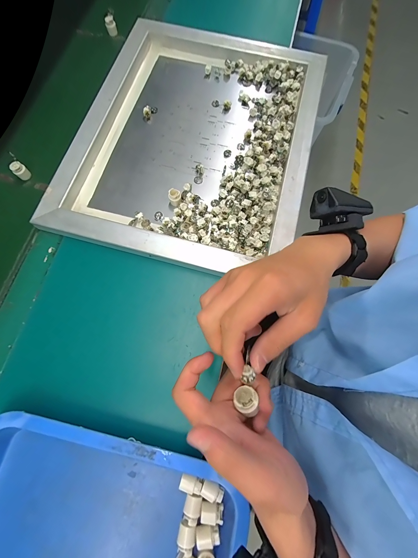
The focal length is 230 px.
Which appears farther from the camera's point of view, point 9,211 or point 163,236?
point 9,211

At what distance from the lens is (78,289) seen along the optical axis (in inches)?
14.99

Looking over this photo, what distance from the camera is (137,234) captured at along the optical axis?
371 millimetres

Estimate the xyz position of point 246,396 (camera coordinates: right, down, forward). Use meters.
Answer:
(0.033, 0.105, 0.209)

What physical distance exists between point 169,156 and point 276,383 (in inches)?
18.56

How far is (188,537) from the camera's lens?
0.888ft

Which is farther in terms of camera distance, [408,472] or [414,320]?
[414,320]

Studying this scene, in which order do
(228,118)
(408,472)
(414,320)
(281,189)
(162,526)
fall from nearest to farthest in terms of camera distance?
(408,472) → (414,320) → (162,526) → (281,189) → (228,118)

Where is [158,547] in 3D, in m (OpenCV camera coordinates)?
(-0.061, 0.322, 0.281)

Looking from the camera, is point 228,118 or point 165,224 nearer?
point 165,224

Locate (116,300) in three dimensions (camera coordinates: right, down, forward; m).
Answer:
(-0.151, 0.035, 0.381)

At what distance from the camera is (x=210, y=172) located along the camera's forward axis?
43.5cm

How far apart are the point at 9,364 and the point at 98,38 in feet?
2.370

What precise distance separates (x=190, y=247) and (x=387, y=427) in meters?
0.304

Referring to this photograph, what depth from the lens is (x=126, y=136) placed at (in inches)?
18.21

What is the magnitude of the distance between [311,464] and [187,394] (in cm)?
18.9

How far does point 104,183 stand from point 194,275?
0.246 metres

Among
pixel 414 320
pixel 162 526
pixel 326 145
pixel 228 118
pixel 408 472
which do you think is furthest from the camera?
pixel 326 145

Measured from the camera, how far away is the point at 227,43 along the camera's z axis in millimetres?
498

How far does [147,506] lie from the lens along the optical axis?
0.951ft

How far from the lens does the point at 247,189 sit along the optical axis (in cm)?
40.0

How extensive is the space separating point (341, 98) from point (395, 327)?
46.43 inches

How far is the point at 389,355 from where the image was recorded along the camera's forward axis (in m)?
0.222
